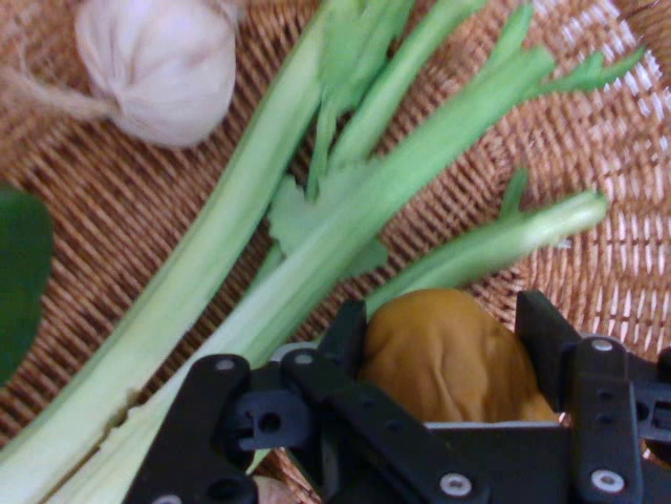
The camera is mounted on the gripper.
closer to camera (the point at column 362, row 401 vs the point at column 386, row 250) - The point at column 362, row 401.
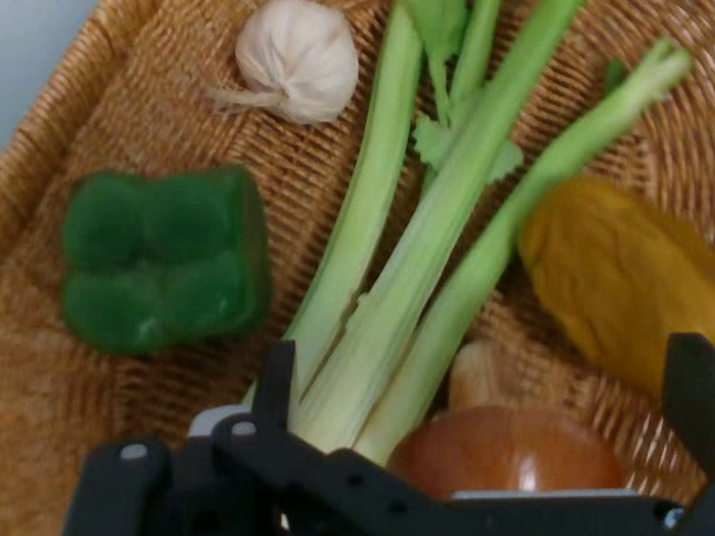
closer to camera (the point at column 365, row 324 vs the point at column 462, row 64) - The point at column 365, row 324.
